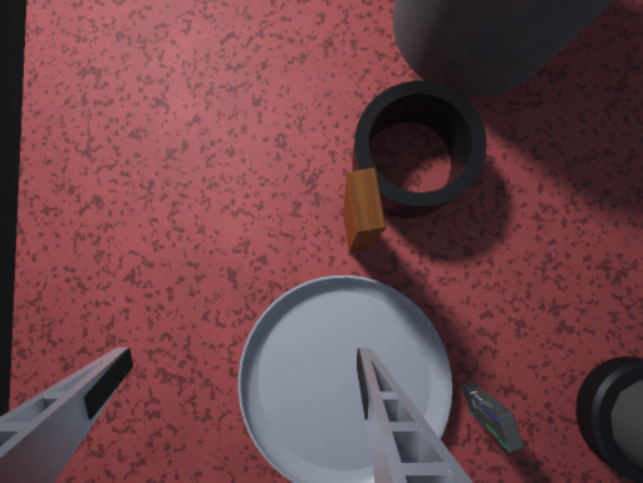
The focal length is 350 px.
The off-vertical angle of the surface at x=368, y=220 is 90°.
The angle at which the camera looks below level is 83°.
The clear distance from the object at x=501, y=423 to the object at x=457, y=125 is 14.2 cm.
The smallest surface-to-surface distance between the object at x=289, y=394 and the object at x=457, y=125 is 5.8 cm.
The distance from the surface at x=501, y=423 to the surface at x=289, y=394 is 15.5 cm.
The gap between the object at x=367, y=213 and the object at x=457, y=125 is 1.1 cm.
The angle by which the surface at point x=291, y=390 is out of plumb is 90°.
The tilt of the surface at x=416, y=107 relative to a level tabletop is 90°.
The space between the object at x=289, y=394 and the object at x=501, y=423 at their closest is 1.2 cm.
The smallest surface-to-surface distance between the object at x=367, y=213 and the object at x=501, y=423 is 13.4 cm.
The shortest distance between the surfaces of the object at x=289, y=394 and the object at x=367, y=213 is 2.0 cm.
